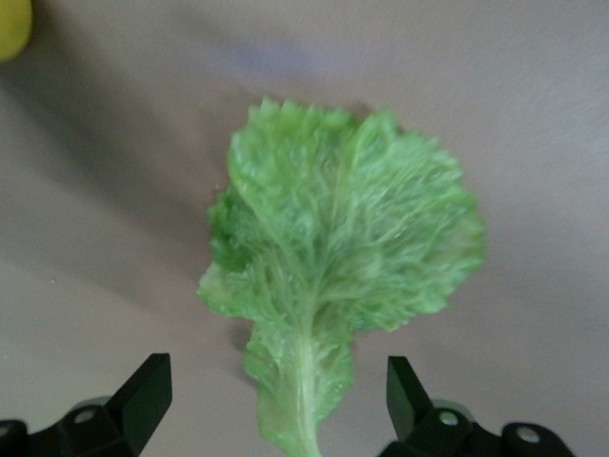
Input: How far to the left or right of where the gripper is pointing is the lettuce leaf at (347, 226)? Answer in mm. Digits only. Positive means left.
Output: -26
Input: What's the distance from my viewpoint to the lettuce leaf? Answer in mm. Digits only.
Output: 141
